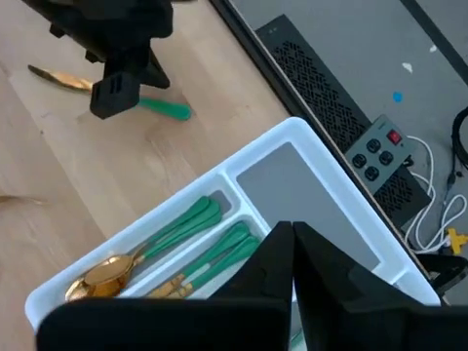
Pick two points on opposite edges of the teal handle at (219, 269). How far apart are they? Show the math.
True size ~ 9.8 cm
Edge pixels: (195, 289), (257, 239)
Size in the image = sqrt((257 - 195)**2 + (289 - 239)**2) = 80 px
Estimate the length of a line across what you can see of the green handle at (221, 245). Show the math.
True size ~ 9.9 cm
Edge pixels: (184, 275), (246, 226)
Size in the image = sqrt((246 - 184)**2 + (275 - 226)**2) = 79 px
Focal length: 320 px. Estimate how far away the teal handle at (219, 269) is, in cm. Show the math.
Distance from the camera = focal length * true size / size in the image = 320 * 9.8 / 80 = 39.2 cm
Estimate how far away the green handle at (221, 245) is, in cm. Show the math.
Distance from the camera = focal length * true size / size in the image = 320 * 9.9 / 79 = 40.1 cm
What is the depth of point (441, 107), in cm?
148.2
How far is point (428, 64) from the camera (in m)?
1.518
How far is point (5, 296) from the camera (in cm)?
37.8
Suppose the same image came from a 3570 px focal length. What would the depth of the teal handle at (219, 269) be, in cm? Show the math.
Distance from the camera = focal length * true size / size in the image = 3570 * 9.8 / 80 = 437.3 cm
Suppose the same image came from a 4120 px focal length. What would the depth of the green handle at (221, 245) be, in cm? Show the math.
Distance from the camera = focal length * true size / size in the image = 4120 * 9.9 / 79 = 516.3 cm
